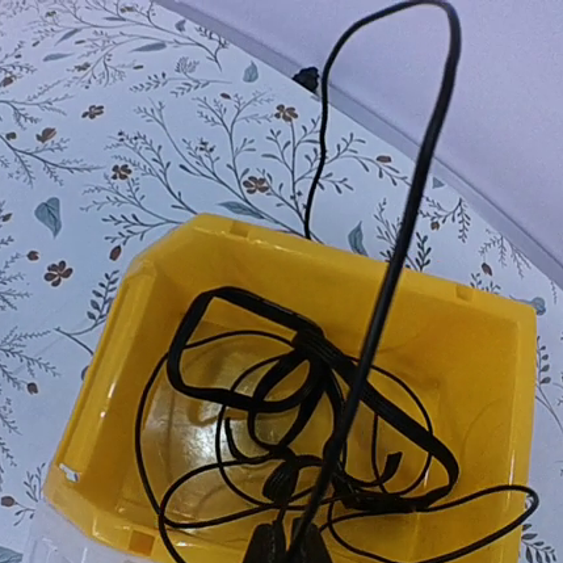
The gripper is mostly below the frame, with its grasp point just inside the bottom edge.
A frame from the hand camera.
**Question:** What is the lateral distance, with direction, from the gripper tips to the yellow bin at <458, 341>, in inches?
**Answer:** right: 2.9 inches

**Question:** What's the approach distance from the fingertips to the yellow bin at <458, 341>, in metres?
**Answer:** around 0.095 metres

